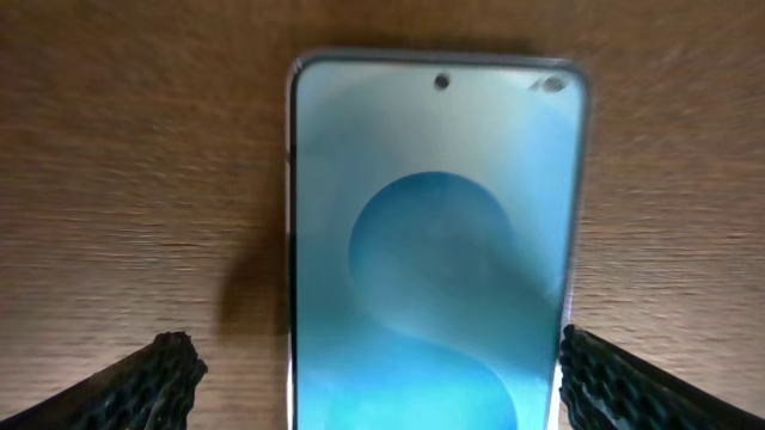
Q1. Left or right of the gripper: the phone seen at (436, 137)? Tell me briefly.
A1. Relative to my fingers, the phone seen at (436, 137) is on my right.

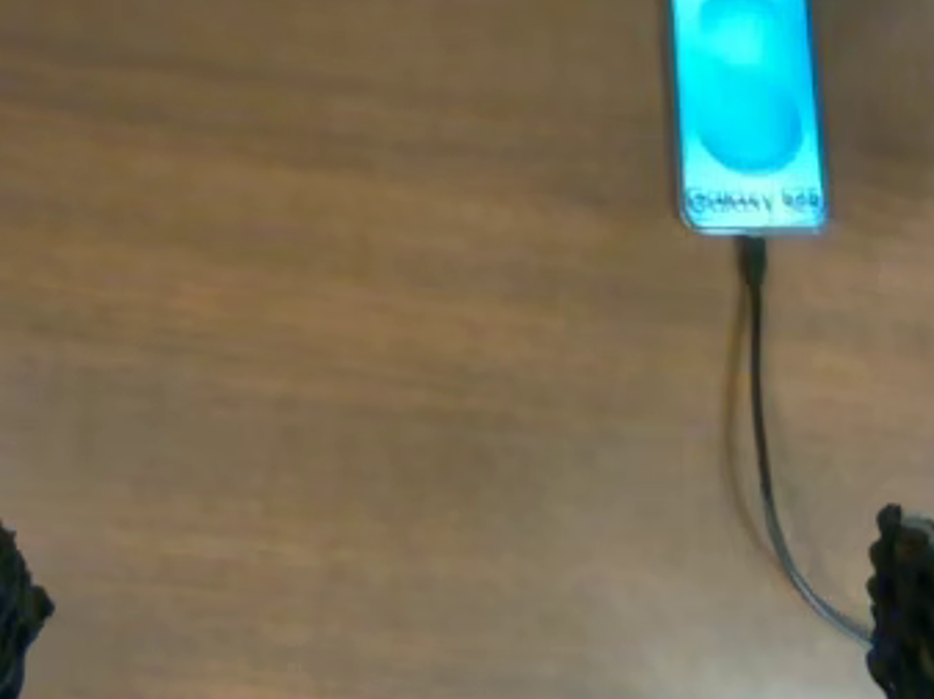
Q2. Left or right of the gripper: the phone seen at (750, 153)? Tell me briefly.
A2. Relative to my fingers, the phone seen at (750, 153) is on my right.

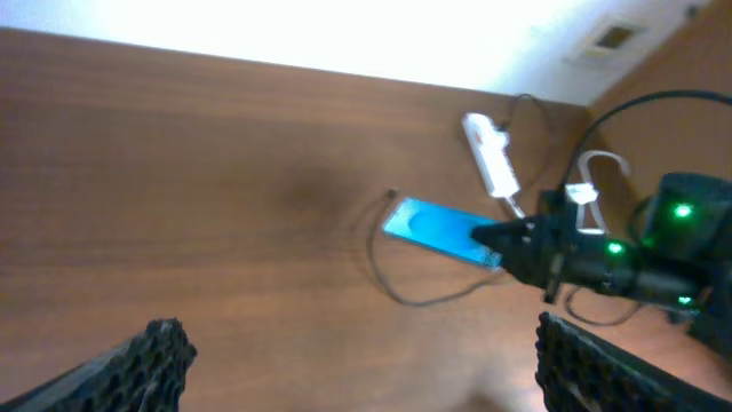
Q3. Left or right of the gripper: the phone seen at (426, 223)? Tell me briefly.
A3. Relative to my fingers, the phone seen at (426, 223) is on my right.

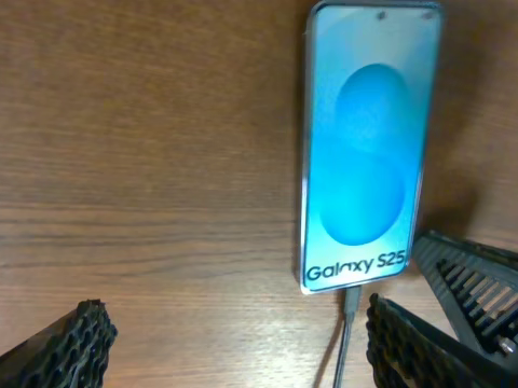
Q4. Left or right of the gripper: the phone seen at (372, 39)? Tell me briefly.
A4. Relative to my fingers, the phone seen at (372, 39) is on my right.

